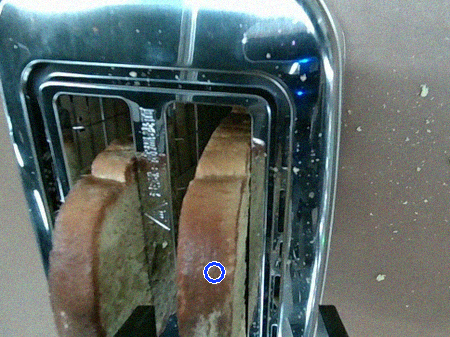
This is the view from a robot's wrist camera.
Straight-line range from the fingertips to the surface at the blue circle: 0.06 m.
